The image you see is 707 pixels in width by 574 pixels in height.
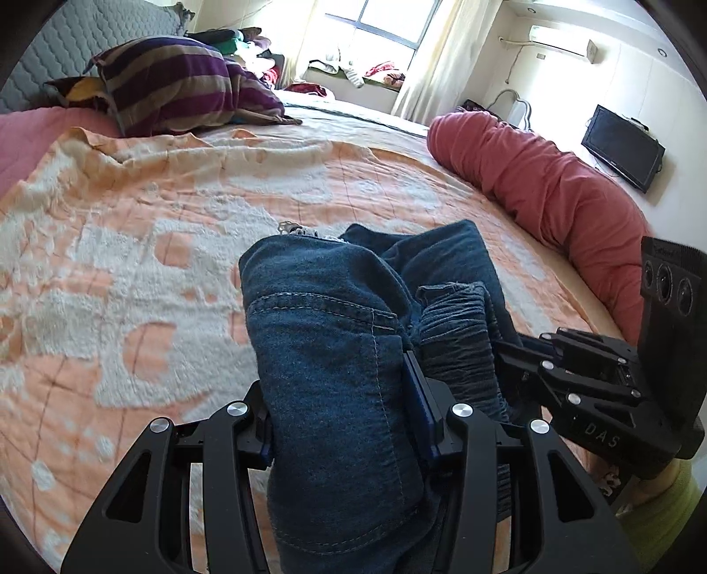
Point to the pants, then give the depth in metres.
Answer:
(335, 353), 0.102 metres

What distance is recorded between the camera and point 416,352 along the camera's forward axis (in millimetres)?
118

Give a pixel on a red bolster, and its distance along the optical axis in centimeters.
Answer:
(543, 176), 54.7 centimeters

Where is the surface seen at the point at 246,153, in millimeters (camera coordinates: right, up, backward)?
(-177, 234, -395)

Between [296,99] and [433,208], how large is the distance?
3.323ft

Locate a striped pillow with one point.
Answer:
[185,84]

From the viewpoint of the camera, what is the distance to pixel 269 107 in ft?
2.01

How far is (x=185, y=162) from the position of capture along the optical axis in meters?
0.34

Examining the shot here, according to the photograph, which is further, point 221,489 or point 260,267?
point 260,267

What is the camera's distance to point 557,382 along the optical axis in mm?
95

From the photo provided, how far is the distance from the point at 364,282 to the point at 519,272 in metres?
0.45

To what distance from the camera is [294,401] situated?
86 millimetres

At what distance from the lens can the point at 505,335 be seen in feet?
0.45

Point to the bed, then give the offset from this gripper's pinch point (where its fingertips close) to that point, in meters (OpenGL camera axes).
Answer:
[132,264], offset (-0.223, 0.062, -0.080)

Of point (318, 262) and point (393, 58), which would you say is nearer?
point (318, 262)

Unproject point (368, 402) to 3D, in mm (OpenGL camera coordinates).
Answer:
(6, -42, -97)

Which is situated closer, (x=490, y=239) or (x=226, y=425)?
(x=226, y=425)

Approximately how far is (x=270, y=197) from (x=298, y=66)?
2371 millimetres

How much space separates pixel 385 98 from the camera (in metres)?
2.31

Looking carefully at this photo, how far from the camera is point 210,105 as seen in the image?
0.43 m

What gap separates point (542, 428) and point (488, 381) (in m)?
0.05
